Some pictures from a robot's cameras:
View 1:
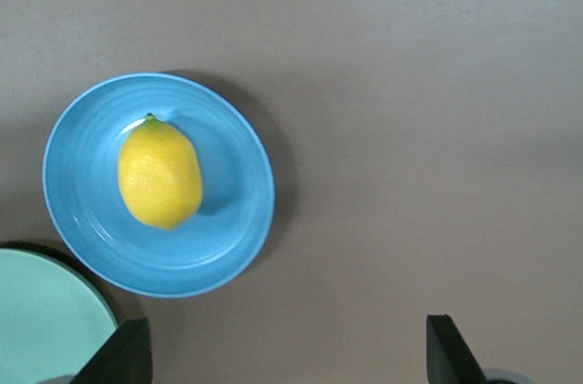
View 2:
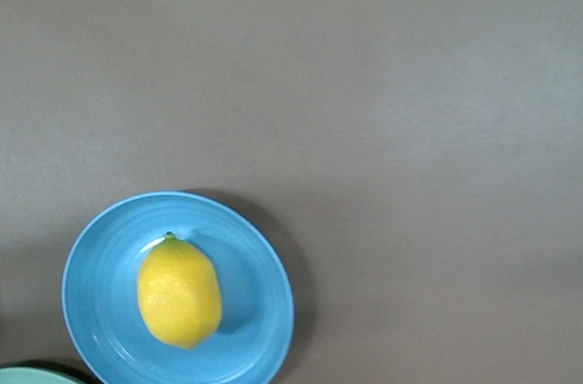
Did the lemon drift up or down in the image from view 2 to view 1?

Up

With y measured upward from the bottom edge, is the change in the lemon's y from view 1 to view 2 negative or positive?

Negative

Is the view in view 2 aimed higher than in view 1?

Yes

